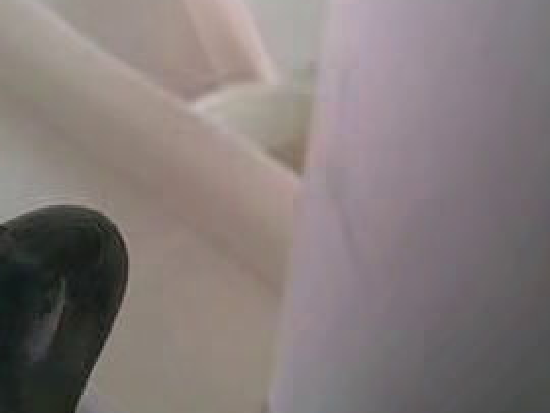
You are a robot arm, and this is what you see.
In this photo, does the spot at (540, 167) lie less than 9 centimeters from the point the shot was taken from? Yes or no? yes
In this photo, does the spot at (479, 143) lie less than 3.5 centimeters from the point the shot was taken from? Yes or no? no
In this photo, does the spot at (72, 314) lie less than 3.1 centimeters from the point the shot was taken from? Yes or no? no
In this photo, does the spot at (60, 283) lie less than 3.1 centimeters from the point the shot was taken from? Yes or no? no
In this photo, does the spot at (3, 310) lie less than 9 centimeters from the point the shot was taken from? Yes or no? yes
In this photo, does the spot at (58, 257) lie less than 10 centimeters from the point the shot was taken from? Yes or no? yes
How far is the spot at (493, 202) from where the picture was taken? 5.7 centimeters
